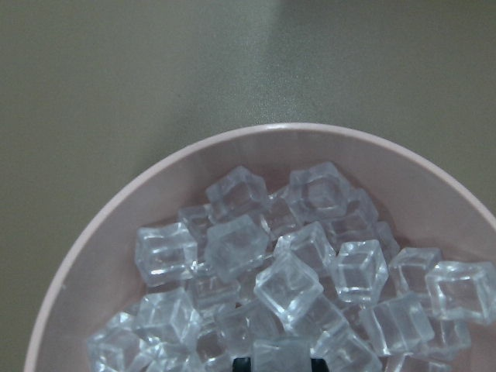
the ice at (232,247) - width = 3.2 cm
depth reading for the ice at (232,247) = 17.3 cm
